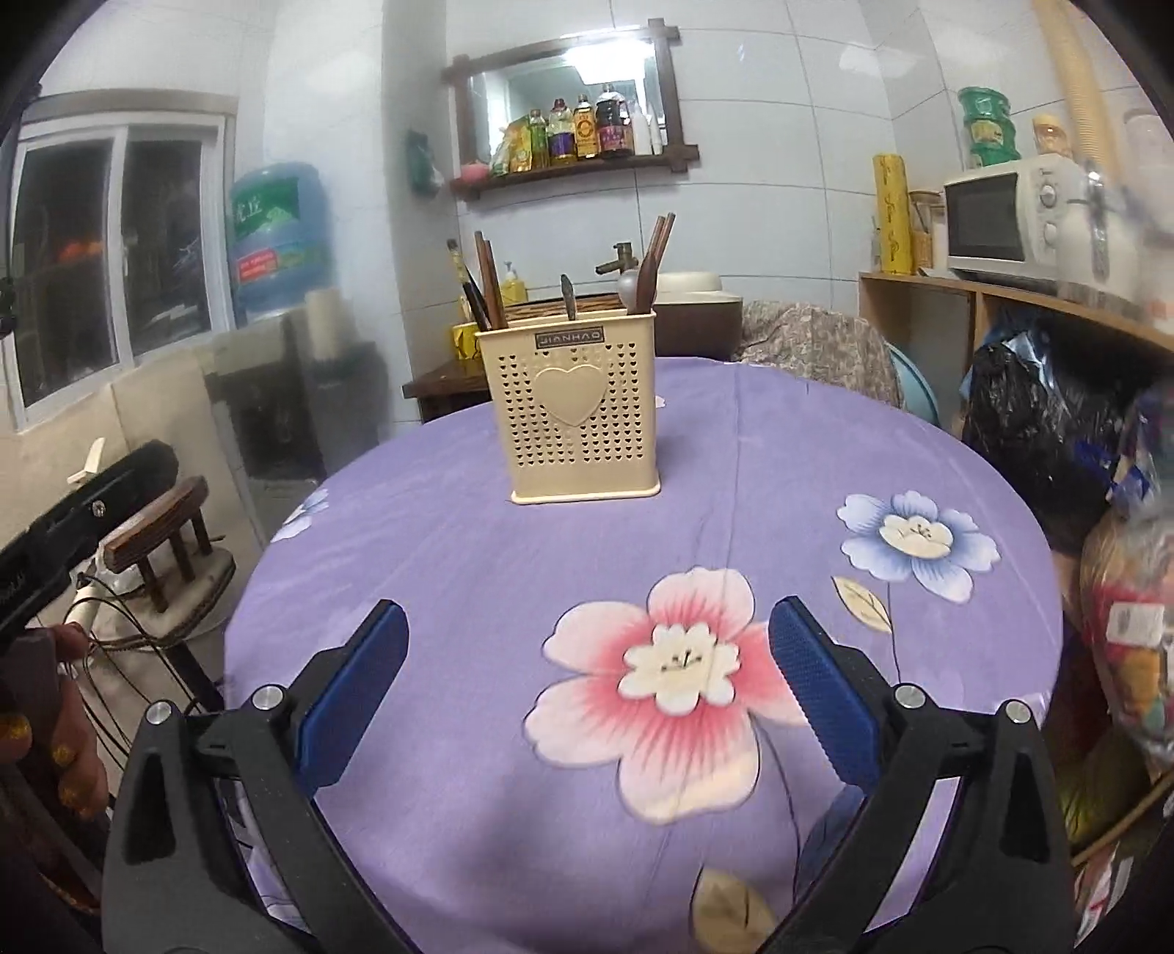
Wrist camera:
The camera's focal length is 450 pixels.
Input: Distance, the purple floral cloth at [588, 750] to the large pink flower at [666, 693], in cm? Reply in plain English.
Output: The estimated distance from the large pink flower at [666, 693] to the purple floral cloth at [588, 750] is 4.9cm.
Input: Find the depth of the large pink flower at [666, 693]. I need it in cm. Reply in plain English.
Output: The large pink flower at [666, 693] lies at roughly 20.3cm from the camera.
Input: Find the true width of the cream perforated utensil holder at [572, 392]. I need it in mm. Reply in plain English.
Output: The estimated width of the cream perforated utensil holder at [572, 392] is 130mm.
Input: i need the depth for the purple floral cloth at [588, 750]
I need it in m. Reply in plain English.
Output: The purple floral cloth at [588, 750] has a depth from the camera of 0.178m.
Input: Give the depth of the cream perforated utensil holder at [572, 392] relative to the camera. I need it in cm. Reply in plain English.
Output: In camera coordinates, the cream perforated utensil holder at [572, 392] has a depth of 35.3cm.
